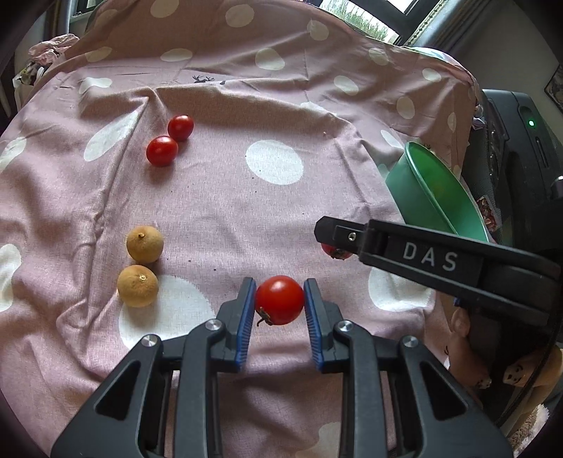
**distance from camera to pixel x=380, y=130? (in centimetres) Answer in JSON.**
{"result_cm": 40.7}

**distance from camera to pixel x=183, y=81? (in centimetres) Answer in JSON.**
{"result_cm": 24.7}

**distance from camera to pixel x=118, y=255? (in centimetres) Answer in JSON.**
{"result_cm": 11.4}

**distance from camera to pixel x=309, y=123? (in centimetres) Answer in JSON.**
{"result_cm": 26.0}

